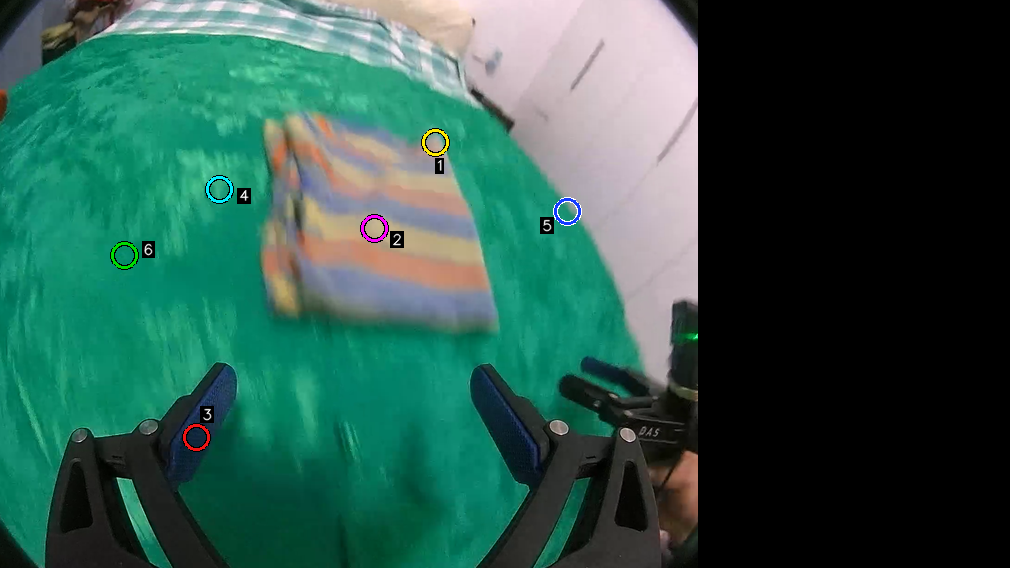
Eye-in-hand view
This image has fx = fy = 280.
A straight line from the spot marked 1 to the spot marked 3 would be 36 cm long.
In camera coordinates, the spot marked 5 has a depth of 51 cm.
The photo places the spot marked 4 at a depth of 20 cm.
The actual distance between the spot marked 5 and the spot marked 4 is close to 69 cm.
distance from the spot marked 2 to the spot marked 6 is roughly 19 cm
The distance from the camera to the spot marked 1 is 30 cm.
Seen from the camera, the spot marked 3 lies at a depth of 7 cm.
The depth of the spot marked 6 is 14 cm.
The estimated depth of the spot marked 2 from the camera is 22 cm.
